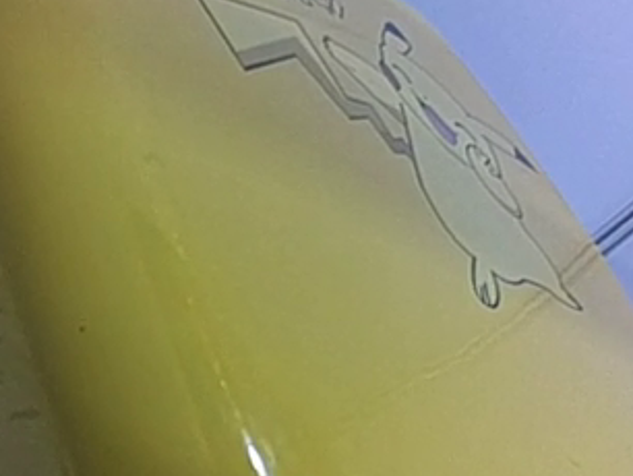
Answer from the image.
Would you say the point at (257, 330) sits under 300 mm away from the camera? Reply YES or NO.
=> YES
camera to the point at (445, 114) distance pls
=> roughly 332 mm
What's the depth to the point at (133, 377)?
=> roughly 106 mm
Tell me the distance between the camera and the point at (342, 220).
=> roughly 173 mm
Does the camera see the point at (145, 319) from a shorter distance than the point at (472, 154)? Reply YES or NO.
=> YES
